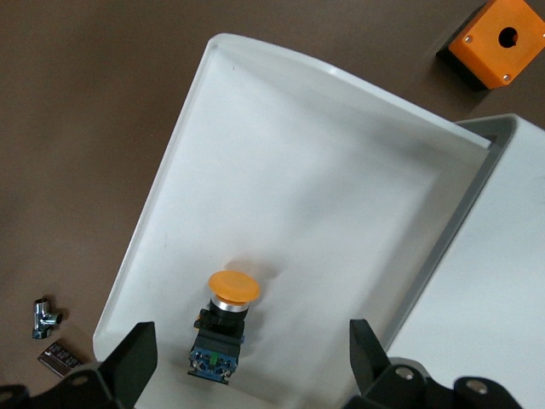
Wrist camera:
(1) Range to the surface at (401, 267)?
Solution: The z-distance from the camera to the surface at (401, 267) is 26.0 cm.
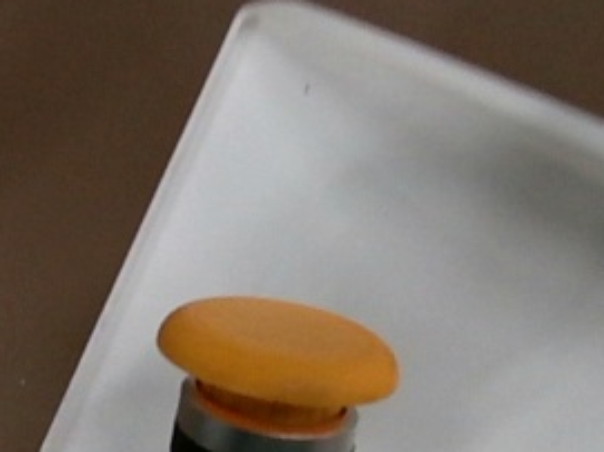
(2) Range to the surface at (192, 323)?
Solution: The z-distance from the camera to the surface at (192, 323) is 13.8 cm.
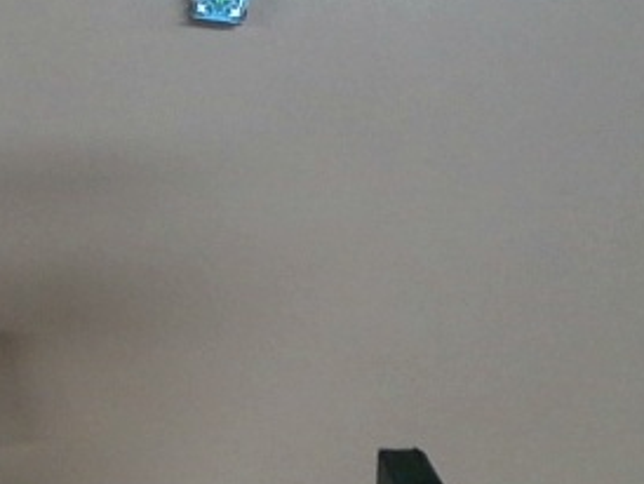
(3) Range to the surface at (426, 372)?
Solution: The z-distance from the camera to the surface at (426, 372) is 66.4 cm.
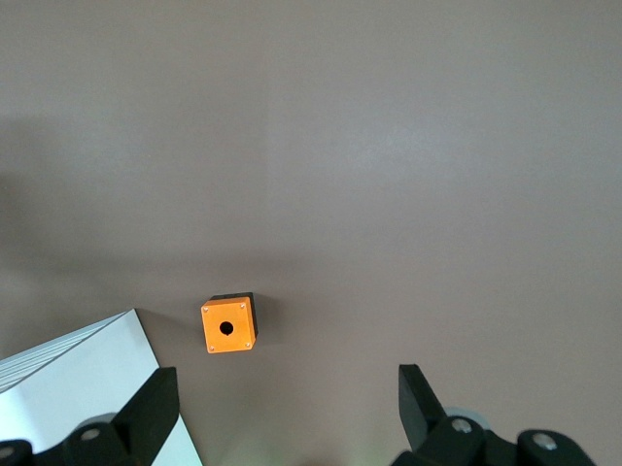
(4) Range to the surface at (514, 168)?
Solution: The z-distance from the camera to the surface at (514, 168) is 60.9 cm.
